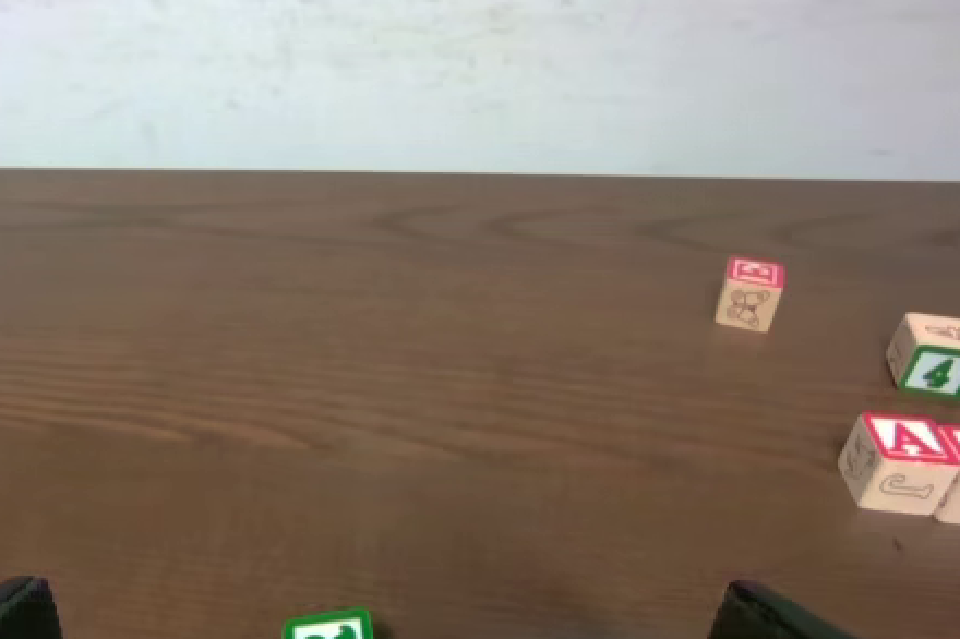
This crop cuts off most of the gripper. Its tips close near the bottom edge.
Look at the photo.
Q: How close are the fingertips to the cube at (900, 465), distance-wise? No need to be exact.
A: Estimated at 11 in.
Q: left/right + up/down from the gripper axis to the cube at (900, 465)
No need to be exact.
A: Shift 8 in right and 4 in down.
